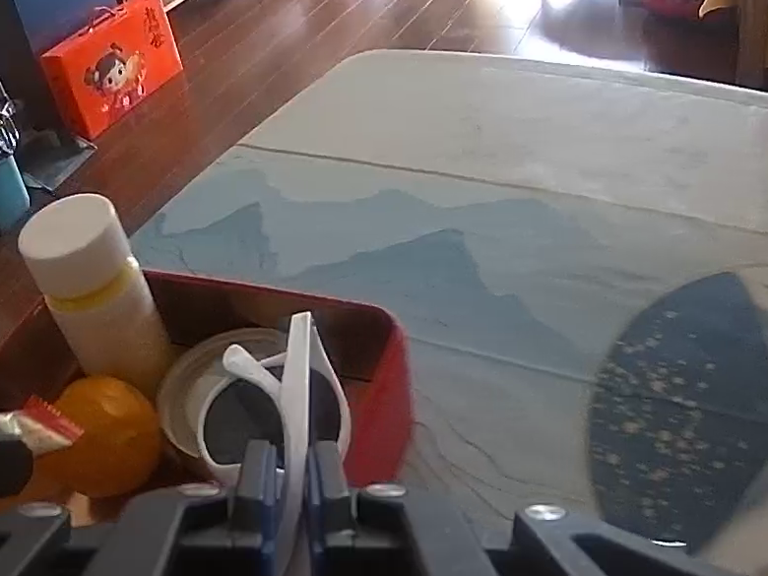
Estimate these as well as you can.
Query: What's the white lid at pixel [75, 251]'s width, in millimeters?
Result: Something like 43 mm.
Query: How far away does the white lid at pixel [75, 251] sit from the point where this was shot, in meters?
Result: Somewhere near 0.287 m.
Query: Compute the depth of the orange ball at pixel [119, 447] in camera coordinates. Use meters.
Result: Depth: 0.292 m.
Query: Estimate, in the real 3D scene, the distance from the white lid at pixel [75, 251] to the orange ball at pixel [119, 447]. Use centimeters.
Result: About 8.2 cm apart.
